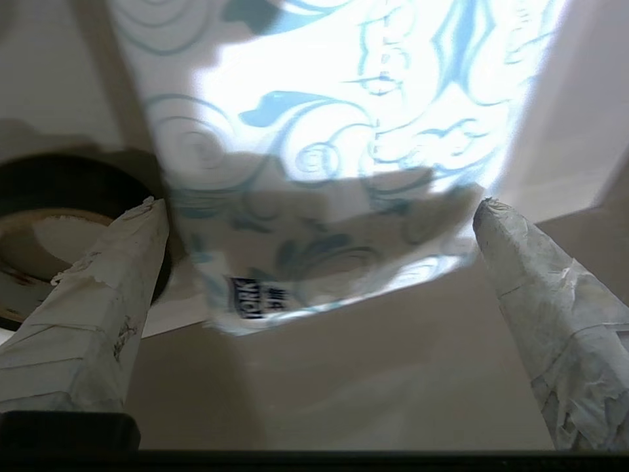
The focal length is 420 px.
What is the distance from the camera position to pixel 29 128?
25.4 centimetres

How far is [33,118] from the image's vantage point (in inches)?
9.85

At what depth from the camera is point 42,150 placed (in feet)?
0.86

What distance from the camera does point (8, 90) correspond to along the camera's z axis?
234 mm

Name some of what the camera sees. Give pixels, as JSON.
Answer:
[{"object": "tissue pack", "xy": [324, 132]}, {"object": "tape ring", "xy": [17, 243]}]

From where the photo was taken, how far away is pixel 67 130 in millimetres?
259

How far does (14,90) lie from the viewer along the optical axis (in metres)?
0.23

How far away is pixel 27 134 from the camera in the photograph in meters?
0.26

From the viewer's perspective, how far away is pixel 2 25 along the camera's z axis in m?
0.21
